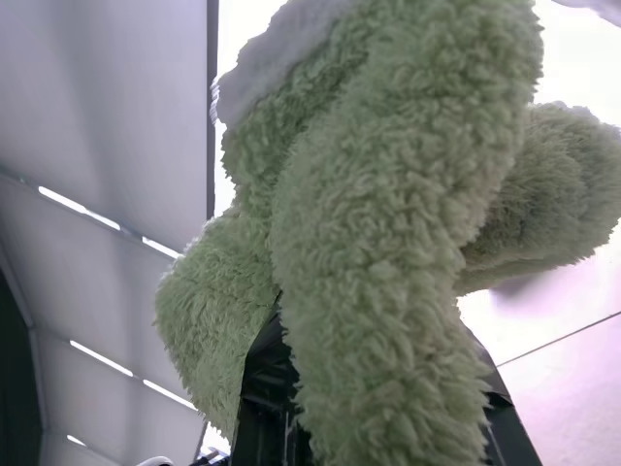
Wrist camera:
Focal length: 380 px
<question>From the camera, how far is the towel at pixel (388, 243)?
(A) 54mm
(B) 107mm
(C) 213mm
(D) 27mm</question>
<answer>(A) 54mm</answer>
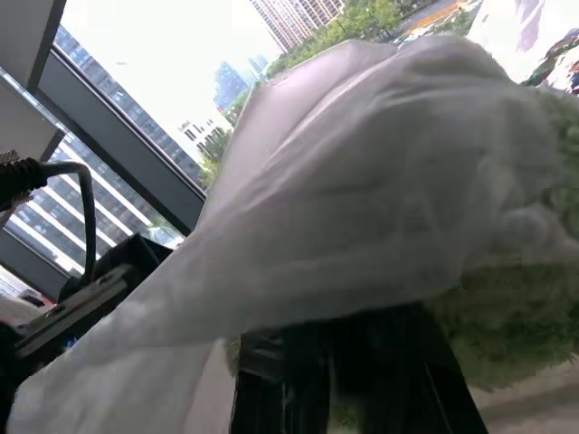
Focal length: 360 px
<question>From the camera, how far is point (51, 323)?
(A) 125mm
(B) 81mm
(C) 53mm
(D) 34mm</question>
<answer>(A) 125mm</answer>
